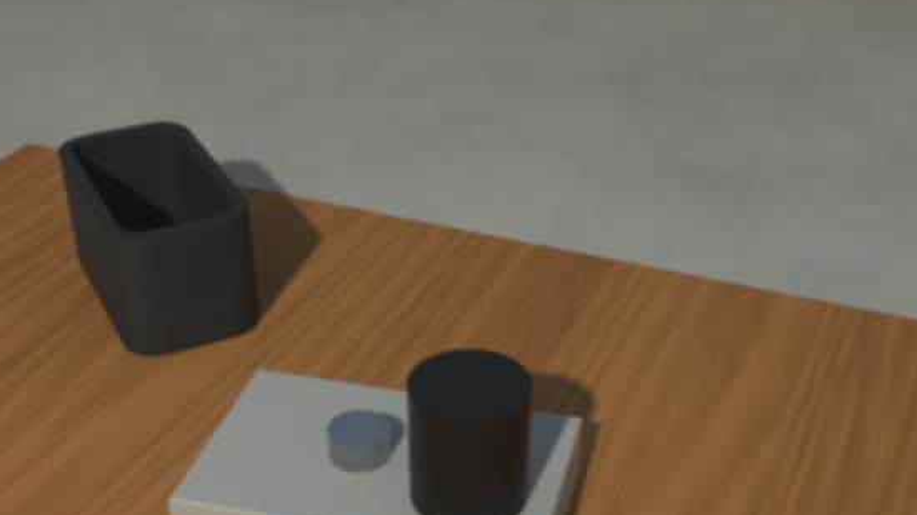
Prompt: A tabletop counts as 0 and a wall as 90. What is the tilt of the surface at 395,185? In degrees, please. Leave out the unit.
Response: 0

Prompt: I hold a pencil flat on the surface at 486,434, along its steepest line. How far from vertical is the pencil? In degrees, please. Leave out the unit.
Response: 0

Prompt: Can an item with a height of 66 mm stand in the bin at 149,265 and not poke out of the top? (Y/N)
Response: N

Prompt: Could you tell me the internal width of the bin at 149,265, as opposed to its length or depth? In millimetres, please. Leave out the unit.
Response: 33

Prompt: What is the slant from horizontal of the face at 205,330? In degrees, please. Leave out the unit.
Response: 90

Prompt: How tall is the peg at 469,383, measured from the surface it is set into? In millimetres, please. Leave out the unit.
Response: 30

